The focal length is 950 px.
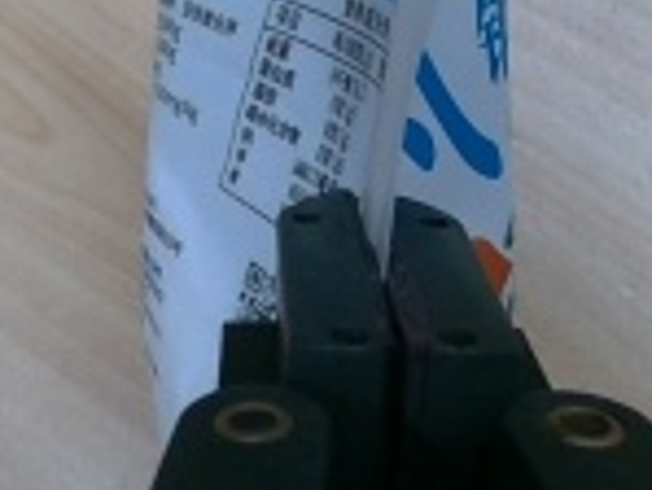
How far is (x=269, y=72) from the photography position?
0.116m

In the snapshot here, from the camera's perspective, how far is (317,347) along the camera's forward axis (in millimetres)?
79

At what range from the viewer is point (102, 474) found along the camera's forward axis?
0.215 metres

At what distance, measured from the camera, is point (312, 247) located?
9.6 cm

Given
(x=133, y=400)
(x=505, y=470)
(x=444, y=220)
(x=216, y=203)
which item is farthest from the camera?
(x=133, y=400)

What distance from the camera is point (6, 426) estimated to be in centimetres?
21.5

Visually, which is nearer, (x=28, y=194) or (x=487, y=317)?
(x=487, y=317)

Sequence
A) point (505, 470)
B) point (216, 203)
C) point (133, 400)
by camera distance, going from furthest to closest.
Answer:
point (133, 400), point (216, 203), point (505, 470)

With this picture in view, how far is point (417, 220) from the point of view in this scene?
4.22 inches

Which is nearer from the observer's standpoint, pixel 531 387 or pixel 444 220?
pixel 531 387

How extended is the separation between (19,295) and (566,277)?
0.126 m

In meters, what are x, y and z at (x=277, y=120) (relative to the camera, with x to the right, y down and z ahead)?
(-0.006, -0.015, 0.118)

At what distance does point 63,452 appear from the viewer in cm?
21.5

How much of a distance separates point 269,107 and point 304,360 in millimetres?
48

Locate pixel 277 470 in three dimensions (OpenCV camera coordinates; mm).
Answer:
(-3, 16, 67)

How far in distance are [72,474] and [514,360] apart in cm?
16.0

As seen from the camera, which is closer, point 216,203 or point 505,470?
point 505,470

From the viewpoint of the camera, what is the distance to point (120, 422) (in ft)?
0.708

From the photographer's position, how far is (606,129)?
0.224 meters

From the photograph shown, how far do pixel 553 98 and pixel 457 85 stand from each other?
0.113 meters

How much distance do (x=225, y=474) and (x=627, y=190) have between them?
0.579ft

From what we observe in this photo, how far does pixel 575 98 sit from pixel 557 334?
0.181ft

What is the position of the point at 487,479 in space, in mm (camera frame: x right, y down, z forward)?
(13, 19, 77)
